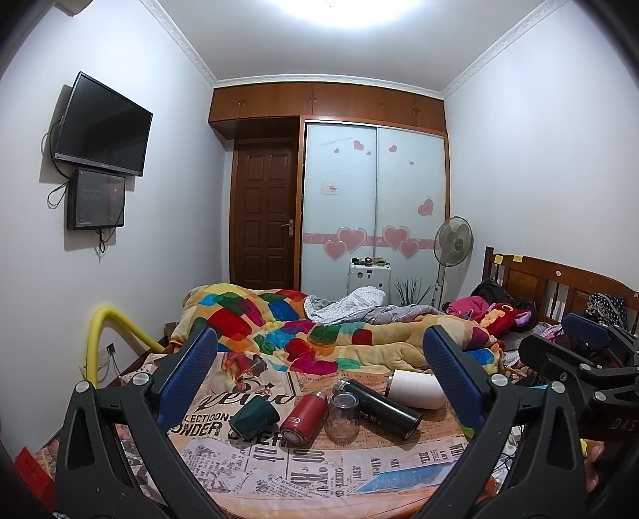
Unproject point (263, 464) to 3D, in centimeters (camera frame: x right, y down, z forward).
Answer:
(-9.8, 36.1, 30.4)

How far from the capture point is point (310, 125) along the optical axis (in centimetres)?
214.3

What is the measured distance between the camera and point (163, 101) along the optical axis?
125.0 centimetres

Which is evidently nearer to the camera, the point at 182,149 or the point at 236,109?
the point at 182,149

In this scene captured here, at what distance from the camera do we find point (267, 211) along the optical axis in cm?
282.6

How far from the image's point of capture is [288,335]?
3.147 feet

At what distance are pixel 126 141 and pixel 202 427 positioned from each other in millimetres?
1414

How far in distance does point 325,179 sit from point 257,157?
3.532ft

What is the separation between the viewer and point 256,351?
80.9 cm

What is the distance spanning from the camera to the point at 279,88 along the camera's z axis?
2.03 meters

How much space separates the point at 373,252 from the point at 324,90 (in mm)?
1694

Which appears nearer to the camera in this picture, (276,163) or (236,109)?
(236,109)

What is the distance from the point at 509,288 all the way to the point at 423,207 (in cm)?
122.4

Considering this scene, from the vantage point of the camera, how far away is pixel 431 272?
2.29 meters

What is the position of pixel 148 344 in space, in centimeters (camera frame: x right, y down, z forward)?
(-108.5, 55.5, 120.7)

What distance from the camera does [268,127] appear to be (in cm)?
236.4

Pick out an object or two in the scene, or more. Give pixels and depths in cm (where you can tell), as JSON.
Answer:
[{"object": "newspaper-print cloth", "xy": [312, 467], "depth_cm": 30.7}, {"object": "dark green cup", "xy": [254, 419], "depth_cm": 37.0}, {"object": "wooden headboard", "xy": [559, 284]}, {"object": "clear glass cup", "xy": [342, 415]}, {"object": "black flask", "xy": [380, 403], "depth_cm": 40.8}, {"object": "yellow rail", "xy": [93, 339]}]

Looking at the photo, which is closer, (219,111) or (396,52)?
(396,52)
